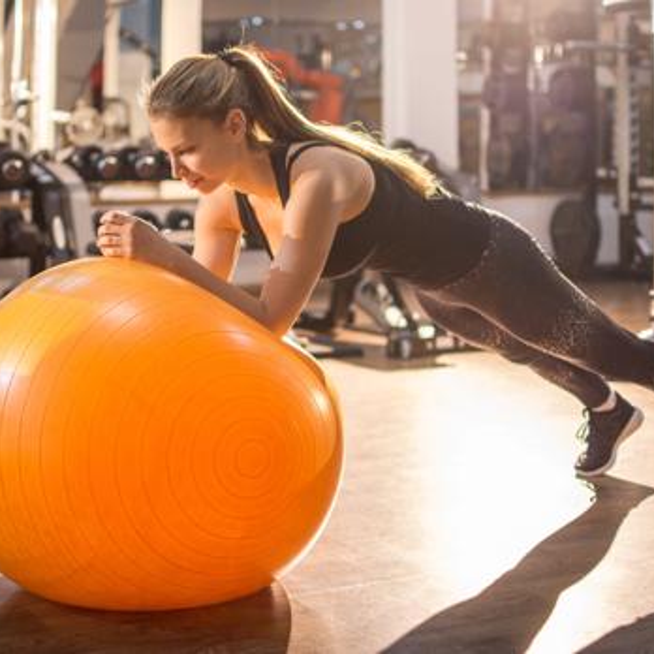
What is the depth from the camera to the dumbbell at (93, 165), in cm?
662.5
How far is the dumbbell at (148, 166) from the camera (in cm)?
657.8
